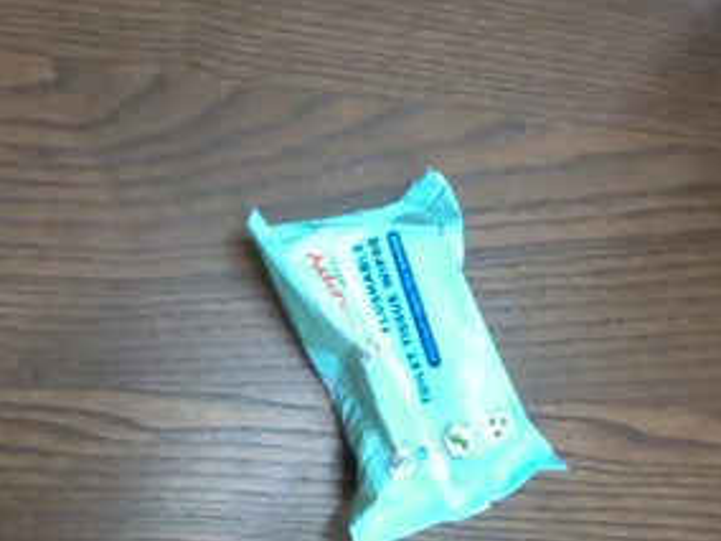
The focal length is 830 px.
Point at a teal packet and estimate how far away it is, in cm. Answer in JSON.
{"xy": [366, 265], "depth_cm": 28.6}
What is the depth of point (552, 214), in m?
0.343
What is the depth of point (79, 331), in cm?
29.1
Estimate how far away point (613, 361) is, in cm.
34.1
